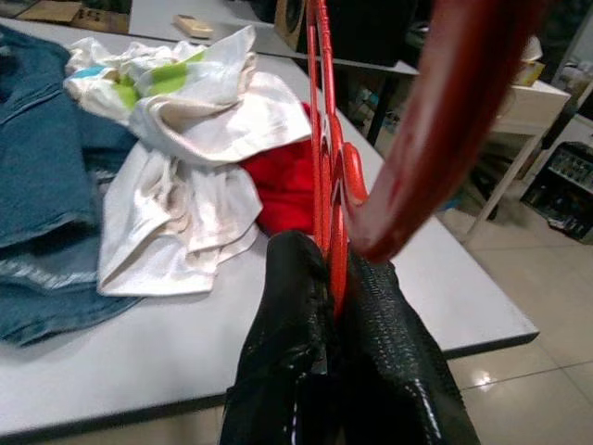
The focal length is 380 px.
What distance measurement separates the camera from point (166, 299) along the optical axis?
25.4 cm

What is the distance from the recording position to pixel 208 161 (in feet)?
0.94

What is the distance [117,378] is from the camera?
0.21 meters

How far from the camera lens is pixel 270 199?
324mm

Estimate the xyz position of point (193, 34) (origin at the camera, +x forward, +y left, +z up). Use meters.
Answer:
(0.822, 0.219, 0.402)

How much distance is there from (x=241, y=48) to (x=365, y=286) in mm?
306

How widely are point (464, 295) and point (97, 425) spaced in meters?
0.29

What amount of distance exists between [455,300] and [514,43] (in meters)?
0.33

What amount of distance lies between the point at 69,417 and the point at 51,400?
0.01 m

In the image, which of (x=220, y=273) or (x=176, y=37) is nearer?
(x=220, y=273)

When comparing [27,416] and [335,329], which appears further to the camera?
[27,416]

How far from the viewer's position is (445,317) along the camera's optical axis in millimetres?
310

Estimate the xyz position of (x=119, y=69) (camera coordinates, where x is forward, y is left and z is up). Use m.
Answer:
(0.431, 0.198, 0.170)

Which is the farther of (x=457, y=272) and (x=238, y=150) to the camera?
(x=457, y=272)

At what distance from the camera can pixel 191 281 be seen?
10.32 inches

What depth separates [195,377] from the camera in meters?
0.22

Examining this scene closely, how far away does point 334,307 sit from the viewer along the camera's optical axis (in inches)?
2.70
